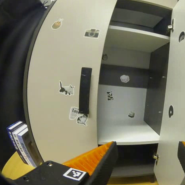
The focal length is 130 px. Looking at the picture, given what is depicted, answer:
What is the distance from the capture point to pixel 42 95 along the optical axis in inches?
15.89

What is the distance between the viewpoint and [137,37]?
16.93 inches

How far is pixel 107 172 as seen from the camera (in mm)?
105

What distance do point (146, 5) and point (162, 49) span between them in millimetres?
235

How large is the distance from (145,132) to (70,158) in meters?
0.34

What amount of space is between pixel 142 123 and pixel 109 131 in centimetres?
21.7

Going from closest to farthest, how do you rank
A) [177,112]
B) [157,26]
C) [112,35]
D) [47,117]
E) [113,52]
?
[177,112] → [47,117] → [112,35] → [157,26] → [113,52]

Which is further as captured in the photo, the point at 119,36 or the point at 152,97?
the point at 152,97

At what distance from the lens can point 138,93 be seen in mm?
688

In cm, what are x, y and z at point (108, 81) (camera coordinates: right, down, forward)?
(9.1, -7.1, 70.2)

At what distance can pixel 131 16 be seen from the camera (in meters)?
0.51

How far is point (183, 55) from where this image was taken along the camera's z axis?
0.25m

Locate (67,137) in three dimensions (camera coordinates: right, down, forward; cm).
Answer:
(-9.9, 16.9, 41.3)

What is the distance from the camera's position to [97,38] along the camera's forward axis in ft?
1.22

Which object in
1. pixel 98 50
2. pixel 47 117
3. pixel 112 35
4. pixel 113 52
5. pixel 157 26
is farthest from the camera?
pixel 113 52

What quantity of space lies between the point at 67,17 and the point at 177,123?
1.705ft

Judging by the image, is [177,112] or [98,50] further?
[98,50]

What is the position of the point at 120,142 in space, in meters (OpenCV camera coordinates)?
(0.087, 0.211, 0.436)

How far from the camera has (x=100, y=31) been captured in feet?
1.21

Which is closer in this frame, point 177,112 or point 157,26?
point 177,112

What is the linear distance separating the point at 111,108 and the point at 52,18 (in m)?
0.59

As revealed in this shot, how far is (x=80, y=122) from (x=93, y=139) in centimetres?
7.8

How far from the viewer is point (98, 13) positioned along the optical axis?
36.5cm
